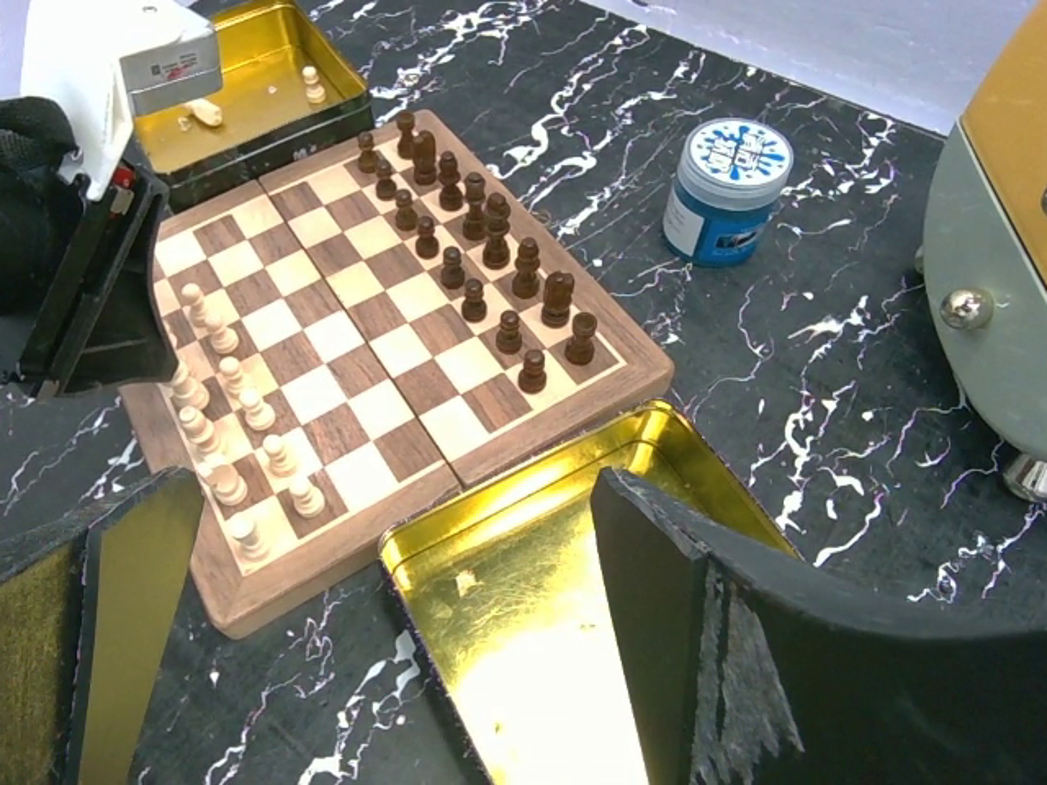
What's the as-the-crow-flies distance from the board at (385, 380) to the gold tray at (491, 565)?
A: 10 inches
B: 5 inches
B
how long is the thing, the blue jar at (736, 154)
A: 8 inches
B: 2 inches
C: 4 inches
C
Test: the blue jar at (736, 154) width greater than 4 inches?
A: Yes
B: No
B
